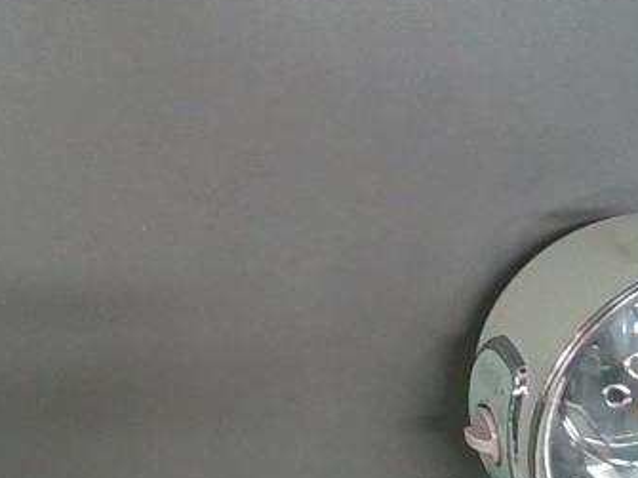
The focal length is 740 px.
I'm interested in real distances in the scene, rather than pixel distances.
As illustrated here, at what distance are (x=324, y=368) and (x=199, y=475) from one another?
13.6 cm

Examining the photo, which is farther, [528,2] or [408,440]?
[408,440]

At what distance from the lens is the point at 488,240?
1.875 feet

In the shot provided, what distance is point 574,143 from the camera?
0.563 meters

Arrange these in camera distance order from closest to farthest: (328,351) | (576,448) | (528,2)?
1. (576,448)
2. (528,2)
3. (328,351)

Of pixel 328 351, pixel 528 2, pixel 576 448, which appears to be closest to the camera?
pixel 576 448

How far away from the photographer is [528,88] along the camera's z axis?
551 mm

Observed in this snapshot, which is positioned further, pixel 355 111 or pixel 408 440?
pixel 408 440

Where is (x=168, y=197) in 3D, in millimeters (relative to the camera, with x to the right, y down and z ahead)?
(-112, -31, 540)

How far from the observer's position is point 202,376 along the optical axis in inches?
22.50

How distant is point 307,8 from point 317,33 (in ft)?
0.060

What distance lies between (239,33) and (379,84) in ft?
0.352

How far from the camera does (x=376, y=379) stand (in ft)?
1.924

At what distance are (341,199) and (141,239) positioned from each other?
0.500ft

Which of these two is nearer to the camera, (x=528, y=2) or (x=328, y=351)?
(x=528, y=2)

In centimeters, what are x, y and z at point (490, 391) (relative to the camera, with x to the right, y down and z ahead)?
(11.6, 10.4, 51.8)

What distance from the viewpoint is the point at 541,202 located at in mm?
570

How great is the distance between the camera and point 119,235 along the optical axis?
54.2cm

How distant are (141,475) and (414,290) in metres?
0.264

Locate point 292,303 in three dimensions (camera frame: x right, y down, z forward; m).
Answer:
(-0.022, 0.050, 0.566)

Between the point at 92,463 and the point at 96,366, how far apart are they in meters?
0.084

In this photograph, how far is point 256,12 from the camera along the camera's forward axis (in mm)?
520

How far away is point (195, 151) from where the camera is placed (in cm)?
53.5
